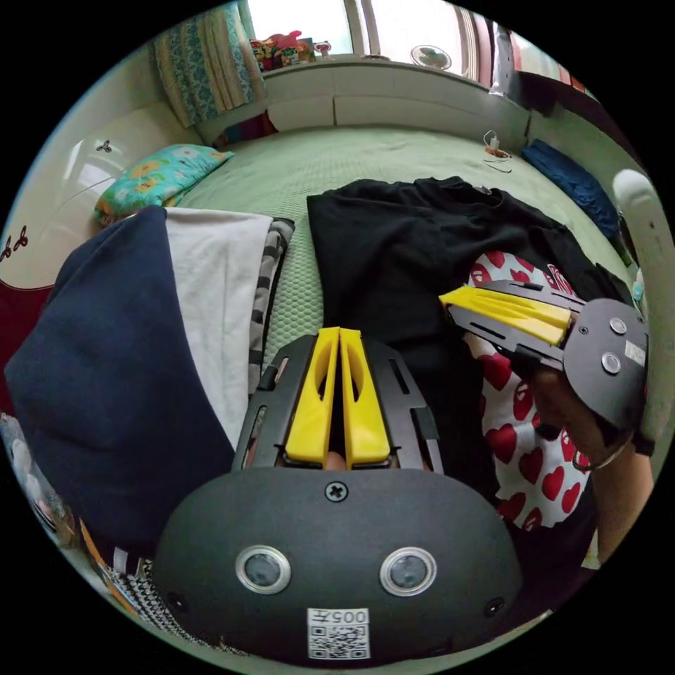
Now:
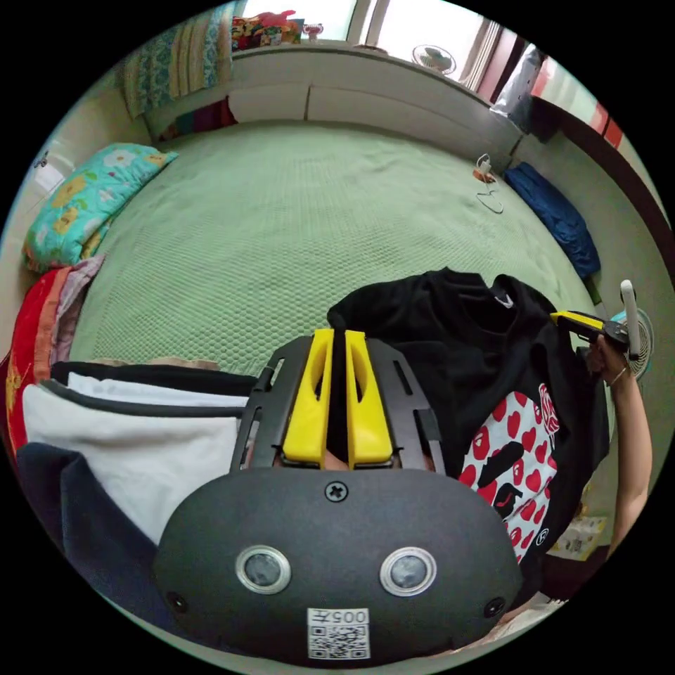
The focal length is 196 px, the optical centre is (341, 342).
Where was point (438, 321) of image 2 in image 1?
[423, 200]
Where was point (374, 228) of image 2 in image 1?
[381, 170]
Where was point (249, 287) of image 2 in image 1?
[295, 196]
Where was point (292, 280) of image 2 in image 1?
[322, 190]
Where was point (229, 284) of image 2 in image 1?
[282, 197]
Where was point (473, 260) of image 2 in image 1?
hidden
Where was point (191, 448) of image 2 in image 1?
[242, 226]
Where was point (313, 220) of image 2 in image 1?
[338, 170]
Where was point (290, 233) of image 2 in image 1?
[322, 176]
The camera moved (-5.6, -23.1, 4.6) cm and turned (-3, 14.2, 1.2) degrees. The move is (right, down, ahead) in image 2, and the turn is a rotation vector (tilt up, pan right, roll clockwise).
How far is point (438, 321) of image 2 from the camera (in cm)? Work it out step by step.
Same point in image 1: (423, 200)
Lens distortion: too large to triangulate
Estimated depth: about 23.3 cm
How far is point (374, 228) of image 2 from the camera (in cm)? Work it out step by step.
Same point in image 1: (381, 170)
Lens distortion: too large to triangulate
Estimated depth: about 29.8 cm
